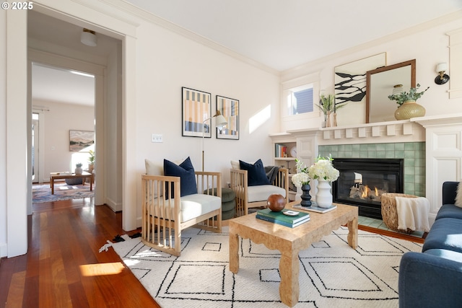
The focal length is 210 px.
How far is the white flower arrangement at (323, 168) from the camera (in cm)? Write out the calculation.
Endpoints: (308, 172), (339, 172)
Real span ≈ 28.2 cm
Span in pixels = 339 - 308 = 31 px
Distance from the camera = focal length · real span / span in pixels = 210 · 28.2 / 31 = 191.0 cm
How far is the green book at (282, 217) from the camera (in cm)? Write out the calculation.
Endpoints: (255, 216), (309, 217)
Real span ≈ 40.2 cm
Span in pixels = √((309 - 255)² + (217 - 216)²) = 54 px
Distance from the camera = focal length · real span / span in pixels = 210 · 40.2 / 54 = 156.3 cm
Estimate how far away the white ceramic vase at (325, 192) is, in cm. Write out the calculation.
Endpoints: (324, 180), (324, 208)
Real span ≈ 25.6 cm
Span in pixels = 208 - 180 = 28 px
Distance from the camera = focal length · real span / span in pixels = 210 · 25.6 / 28 = 192.0 cm
